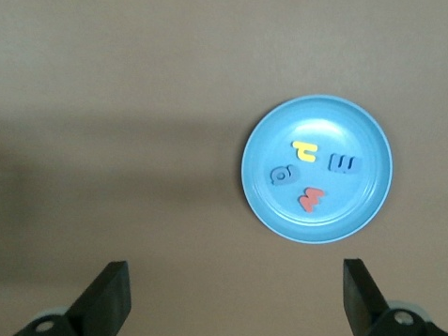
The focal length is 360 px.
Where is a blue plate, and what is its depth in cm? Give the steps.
Pixel: (318, 159)
Edge pixels: (241, 168), (392, 168)
Span in the image = 392 - 241 = 151 px
Real span ≈ 19.6 cm
Distance from the camera = focal length · real span / span in the image = 360 · 19.6 / 151 = 46.7 cm
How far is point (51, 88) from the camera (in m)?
0.474
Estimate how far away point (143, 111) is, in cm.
48.0
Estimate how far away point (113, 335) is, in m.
0.132
